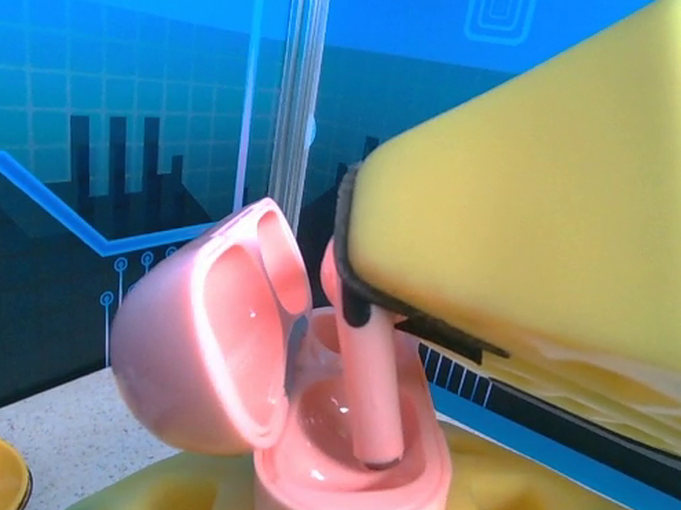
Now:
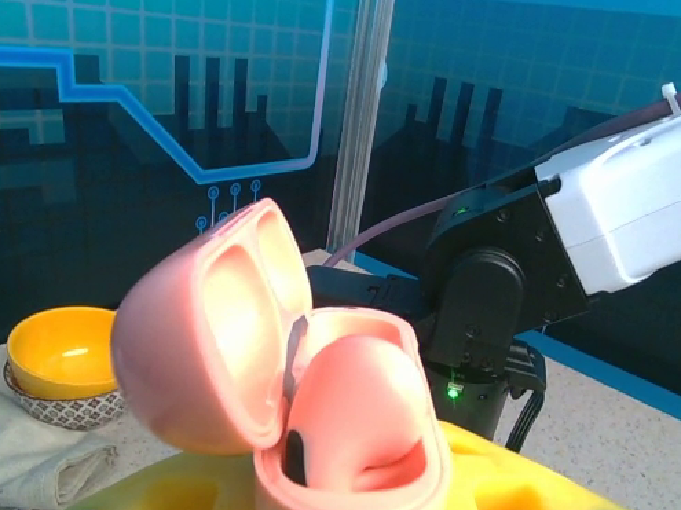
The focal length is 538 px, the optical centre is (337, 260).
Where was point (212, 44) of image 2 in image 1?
[117, 102]
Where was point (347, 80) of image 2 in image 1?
[273, 136]
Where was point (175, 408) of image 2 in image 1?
on the gripper
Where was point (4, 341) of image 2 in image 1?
out of view
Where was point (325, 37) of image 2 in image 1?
[248, 92]
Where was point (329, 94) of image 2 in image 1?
[254, 151]
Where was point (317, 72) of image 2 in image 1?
[239, 128]
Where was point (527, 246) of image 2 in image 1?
hidden
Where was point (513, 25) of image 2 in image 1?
[446, 87]
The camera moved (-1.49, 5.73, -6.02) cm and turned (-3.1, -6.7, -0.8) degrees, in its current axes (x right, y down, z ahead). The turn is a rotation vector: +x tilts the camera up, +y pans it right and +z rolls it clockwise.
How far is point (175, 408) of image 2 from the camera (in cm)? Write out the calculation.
Match in image 1: it moves with the camera, so can't triangulate
Estimated depth: about 5.5 cm
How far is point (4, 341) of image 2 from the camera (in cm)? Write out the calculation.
Match in image 1: out of view, so can't triangulate
Estimated depth: about 56.8 cm
